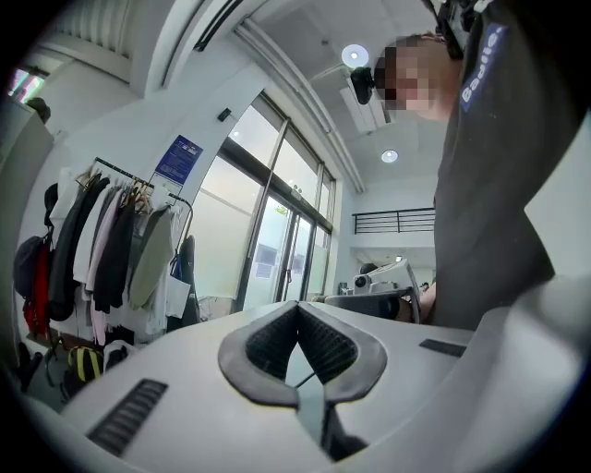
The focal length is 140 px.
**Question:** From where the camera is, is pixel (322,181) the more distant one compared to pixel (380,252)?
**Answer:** No.

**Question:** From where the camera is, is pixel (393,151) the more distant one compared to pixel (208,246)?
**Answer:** Yes.

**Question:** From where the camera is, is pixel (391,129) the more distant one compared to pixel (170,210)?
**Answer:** Yes.

